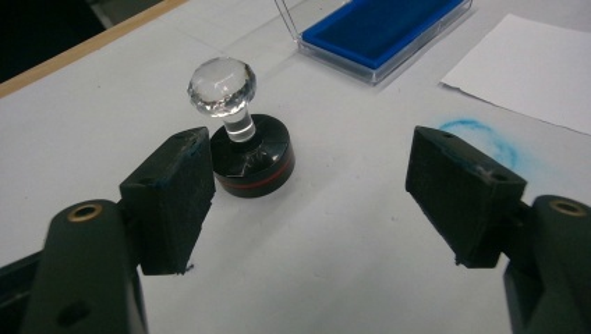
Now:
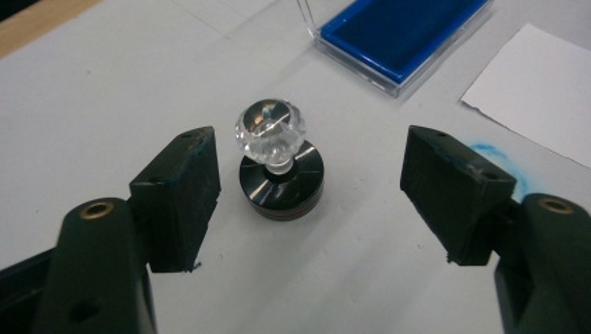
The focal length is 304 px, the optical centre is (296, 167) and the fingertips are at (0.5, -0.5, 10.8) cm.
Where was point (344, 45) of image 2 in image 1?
[324, 44]
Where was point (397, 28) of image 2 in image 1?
[376, 27]
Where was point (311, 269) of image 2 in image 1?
[274, 244]
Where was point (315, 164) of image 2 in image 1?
[281, 136]
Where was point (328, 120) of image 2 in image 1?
[305, 108]
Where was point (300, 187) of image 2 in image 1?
[264, 155]
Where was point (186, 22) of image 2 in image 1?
[188, 44]
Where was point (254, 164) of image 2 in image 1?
[222, 139]
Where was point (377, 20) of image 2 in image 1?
[357, 23]
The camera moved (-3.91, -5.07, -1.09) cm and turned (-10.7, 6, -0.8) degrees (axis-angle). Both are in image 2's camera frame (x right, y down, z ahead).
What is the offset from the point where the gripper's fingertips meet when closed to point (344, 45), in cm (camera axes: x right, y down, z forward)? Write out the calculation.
Same point in image 1: (324, 44)
Lens distortion: small
Without the rotation = (324, 44) rotated by (10.7, -6, 0.8) degrees = (296, -27)
Parallax in y = -27 - 45 = -72 px
Pixels from centre = -27 - 167 = -194 px
Depth = (focal length * move down - pixels from centre * move ahead) / parallax = (304 * (-5.07) - (-194) * (-1.09)) / (-72) = (-1541.28 - 211.46) / (-72) = -1752.74 / (-72) = 24.3 cm
Right of the camera: about 3.9 cm
Down from the camera: about -9.9 cm
Offset = (right, down, depth) - fingertips = (3.9, -9.9, 24.3) - (0.5, -0.5, 10.8) = (3.4, -9.4, 13.5) cm
Would the fingertips close on that exact spot? no
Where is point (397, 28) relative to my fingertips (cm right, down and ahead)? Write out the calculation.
Same point in image 1: (376, 27)
Lens distortion: small
Without the rotation = (376, 27) rotated by (10.7, -6, 0.8) degrees = (352, -44)
Parallax in y = -44 - 28 = -72 px
Pixels from centre = -44 - 167 = -211 px
Depth = (focal length * move down - pixels from centre * move ahead) / parallax = (304 * (-5.07) - (-211) * (-1.09)) / (-72) = (-1541.28 - 229.99) / (-72) = -1771.27 / (-72) = 24.6 cm
Right of the camera: about 8.3 cm
Down from the camera: about -11.4 cm
Offset = (right, down, depth) - fingertips = (8.3, -11.4, 24.6) - (0.5, -0.5, 10.8) = (7.8, -10.9, 13.8) cm
Would the fingertips close on that exact spot? no
